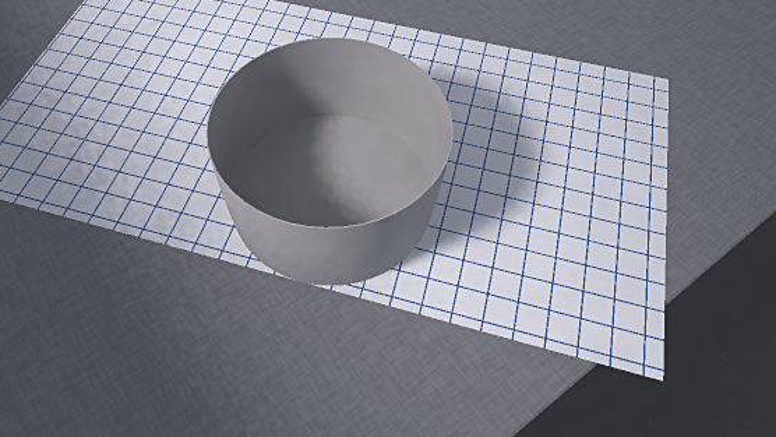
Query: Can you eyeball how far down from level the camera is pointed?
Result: 58 degrees
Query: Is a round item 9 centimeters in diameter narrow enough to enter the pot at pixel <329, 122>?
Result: yes
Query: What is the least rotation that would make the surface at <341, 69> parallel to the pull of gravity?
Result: 1 degree
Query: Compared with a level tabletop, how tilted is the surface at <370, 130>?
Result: 1 degree
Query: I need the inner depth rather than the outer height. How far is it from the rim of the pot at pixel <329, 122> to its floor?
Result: 9 centimeters
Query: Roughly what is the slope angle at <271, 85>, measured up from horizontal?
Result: 89 degrees
